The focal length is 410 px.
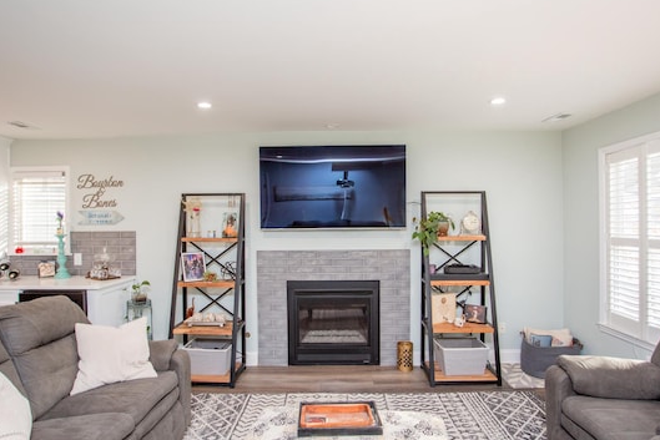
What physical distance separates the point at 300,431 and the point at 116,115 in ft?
9.77

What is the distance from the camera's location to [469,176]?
4.32m

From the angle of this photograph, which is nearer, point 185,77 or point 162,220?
point 185,77

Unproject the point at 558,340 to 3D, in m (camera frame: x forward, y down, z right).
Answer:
(4.00, 1.20, 2.26)

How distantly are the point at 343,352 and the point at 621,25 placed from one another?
11.6 ft

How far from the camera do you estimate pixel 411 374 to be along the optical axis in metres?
4.03

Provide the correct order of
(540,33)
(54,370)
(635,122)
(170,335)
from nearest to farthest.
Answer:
(540,33), (54,370), (635,122), (170,335)

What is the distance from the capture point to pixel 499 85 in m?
2.85

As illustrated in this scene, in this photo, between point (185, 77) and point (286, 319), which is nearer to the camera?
point (185, 77)

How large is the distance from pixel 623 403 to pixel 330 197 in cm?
283

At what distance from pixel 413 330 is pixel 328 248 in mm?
1257

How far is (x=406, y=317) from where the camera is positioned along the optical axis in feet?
14.1

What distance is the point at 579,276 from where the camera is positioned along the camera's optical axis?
13.3ft

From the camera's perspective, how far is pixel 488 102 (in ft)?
10.7

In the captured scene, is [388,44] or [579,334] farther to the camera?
[579,334]

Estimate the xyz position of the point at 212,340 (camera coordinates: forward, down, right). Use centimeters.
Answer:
(424, 127, -122)

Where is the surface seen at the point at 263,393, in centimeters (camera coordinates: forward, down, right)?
(361, 155, -59)

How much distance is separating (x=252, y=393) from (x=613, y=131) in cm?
391

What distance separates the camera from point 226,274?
429 centimetres

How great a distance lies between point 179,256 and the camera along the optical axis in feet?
13.4

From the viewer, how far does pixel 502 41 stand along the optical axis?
7.09 ft

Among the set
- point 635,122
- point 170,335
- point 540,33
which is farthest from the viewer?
point 170,335

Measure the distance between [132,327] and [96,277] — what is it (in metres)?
1.71
